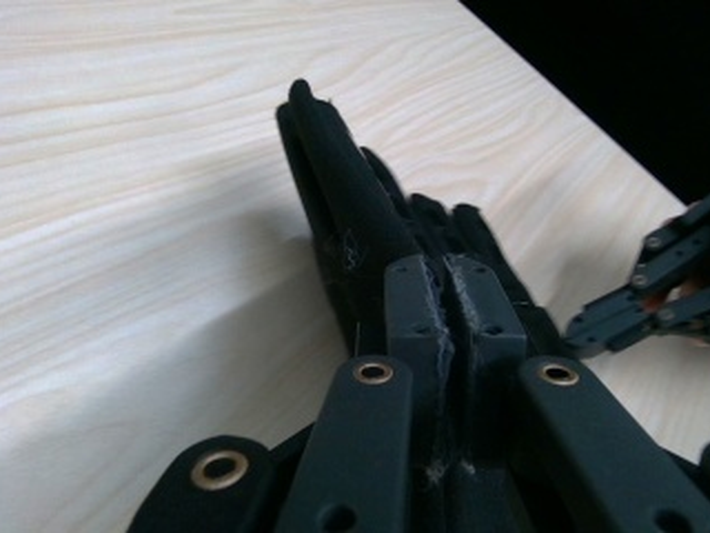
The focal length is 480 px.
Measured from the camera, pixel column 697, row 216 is 22.5 centimeters away.
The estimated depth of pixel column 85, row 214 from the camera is 18.9 centimeters.
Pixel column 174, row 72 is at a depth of 25.4 centimeters.
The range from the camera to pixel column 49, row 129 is 20.4 centimeters.
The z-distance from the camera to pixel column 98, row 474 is 14.5 centimeters.
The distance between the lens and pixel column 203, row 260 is 19.7 centimeters.
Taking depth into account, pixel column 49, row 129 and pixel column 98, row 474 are 13.9 centimeters apart.
